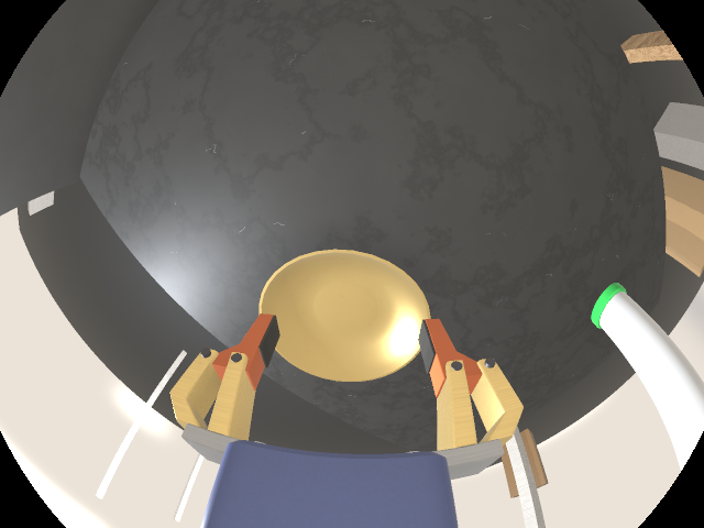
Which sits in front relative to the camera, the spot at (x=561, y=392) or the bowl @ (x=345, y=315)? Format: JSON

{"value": "bowl @ (x=345, y=315)"}

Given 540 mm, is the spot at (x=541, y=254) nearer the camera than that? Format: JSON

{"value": true}

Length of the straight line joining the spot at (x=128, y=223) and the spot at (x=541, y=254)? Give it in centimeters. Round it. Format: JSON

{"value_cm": 59}

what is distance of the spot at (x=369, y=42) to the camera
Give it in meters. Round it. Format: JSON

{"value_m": 0.16}

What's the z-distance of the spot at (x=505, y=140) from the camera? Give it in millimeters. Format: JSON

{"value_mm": 189}

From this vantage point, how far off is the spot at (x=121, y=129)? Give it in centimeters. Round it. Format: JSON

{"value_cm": 19}

